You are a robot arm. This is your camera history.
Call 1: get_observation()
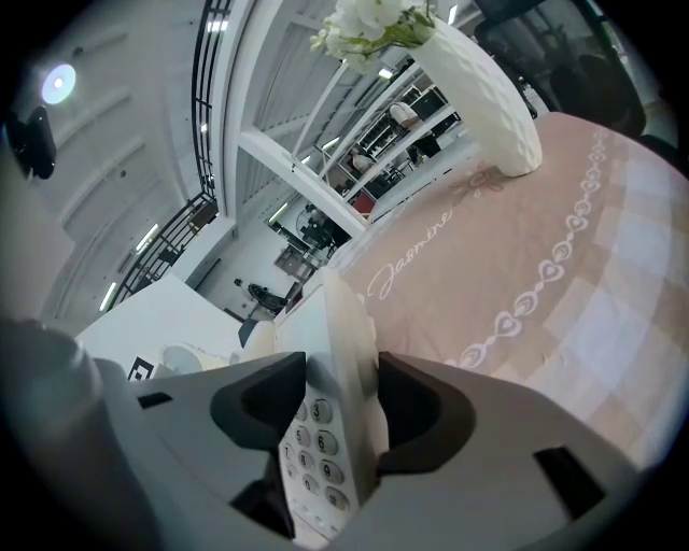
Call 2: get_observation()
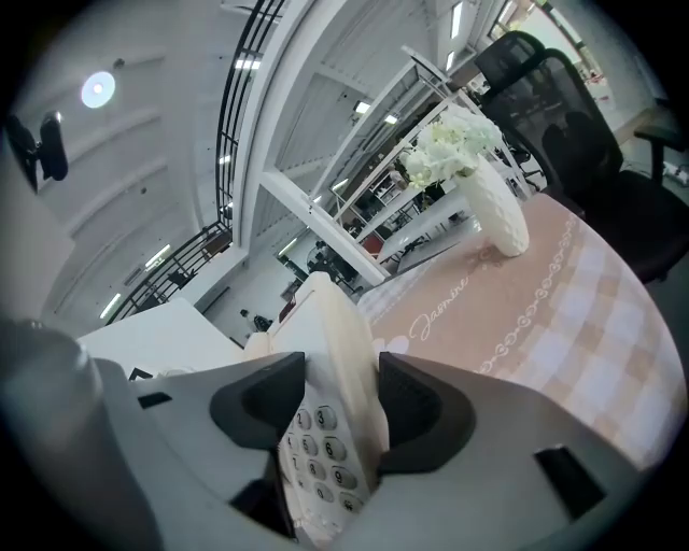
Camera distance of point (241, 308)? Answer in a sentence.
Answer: Along the camera's viewing axis, point (241, 308) is 13.3 ft out.
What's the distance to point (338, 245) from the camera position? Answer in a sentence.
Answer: Looking through the camera, point (338, 245) is about 7.3 ft away.
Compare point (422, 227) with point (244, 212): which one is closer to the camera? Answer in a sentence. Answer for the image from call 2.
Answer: Of point (422, 227) and point (244, 212), the one in front from the camera's view is point (422, 227).
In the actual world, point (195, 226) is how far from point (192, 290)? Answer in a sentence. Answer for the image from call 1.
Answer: The Euclidean distance from point (195, 226) to point (192, 290) measures 8.5 ft.
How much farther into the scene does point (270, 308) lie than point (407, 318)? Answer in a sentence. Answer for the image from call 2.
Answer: Compared with point (407, 318), point (270, 308) is farther from the lens by 13.5 ft.
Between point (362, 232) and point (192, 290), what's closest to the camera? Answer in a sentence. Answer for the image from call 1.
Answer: Measured from the camera, the closer of point (362, 232) and point (192, 290) is point (362, 232).
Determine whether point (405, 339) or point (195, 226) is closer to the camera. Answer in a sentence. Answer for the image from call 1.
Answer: Comparing point (405, 339) with point (195, 226), the nearer to the camera is point (405, 339).
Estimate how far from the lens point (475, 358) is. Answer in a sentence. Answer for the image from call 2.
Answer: The camera sees point (475, 358) at a depth of 0.6 ft.
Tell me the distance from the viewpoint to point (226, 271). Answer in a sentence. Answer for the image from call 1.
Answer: Point (226, 271) is at a depth of 12.9 ft.
